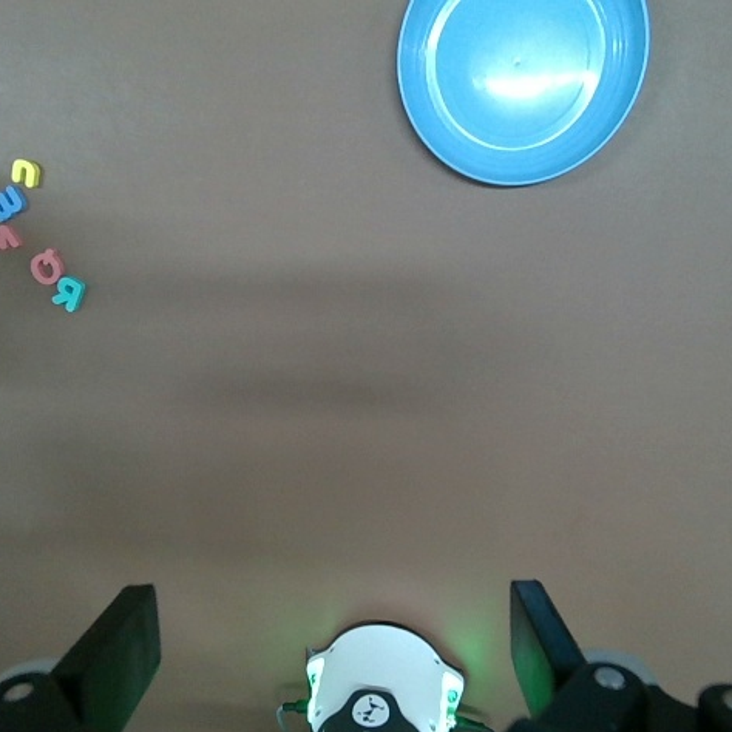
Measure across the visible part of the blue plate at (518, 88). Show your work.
True span ≈ 18.9 cm
Edge pixels: (402, 92), (637, 92)
Span in pixels = 637 - 402 = 235 px
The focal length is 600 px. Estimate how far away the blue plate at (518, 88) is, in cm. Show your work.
Depth = focal length × true span / span in pixels = 600 × 18.9 / 235 = 48.3 cm
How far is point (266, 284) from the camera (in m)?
0.591
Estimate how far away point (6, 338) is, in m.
0.654
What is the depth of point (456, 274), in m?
0.560
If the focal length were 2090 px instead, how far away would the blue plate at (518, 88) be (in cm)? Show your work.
Depth = focal length × true span / span in pixels = 2090 × 18.9 / 235 = 168.1 cm
